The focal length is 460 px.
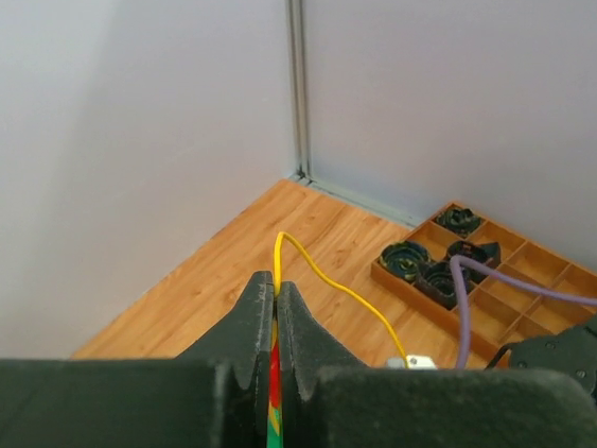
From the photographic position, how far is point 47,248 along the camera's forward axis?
69.8 cm

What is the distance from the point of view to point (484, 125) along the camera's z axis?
86.7cm

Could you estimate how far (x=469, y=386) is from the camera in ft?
0.11

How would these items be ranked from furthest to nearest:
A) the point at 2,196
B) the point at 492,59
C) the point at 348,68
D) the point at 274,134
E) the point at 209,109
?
the point at 274,134, the point at 348,68, the point at 209,109, the point at 492,59, the point at 2,196

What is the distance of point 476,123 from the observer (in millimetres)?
873

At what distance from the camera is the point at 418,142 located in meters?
0.97

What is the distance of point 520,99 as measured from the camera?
800 mm

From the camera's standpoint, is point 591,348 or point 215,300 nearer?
point 591,348

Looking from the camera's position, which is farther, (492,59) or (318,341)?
(492,59)

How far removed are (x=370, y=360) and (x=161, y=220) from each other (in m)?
0.47

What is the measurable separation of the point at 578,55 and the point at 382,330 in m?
0.54

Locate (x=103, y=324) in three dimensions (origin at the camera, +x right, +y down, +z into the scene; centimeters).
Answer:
(-37.3, 19.1, 85.4)

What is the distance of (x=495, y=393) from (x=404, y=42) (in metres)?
0.92

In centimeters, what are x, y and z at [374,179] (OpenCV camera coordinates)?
(18.1, -10.5, 110.8)

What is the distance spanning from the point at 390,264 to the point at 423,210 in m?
0.26

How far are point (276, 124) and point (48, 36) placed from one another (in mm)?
562

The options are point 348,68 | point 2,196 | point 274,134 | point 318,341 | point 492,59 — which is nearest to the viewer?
point 318,341

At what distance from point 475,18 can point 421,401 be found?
2.827 ft

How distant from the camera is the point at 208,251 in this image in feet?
3.27

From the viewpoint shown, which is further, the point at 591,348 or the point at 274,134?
the point at 274,134

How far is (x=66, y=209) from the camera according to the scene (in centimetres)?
70.2

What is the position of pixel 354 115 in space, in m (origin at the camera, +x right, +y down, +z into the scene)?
(0.124, -0.242, 1.031)

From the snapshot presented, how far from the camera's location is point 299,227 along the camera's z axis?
40.82 inches
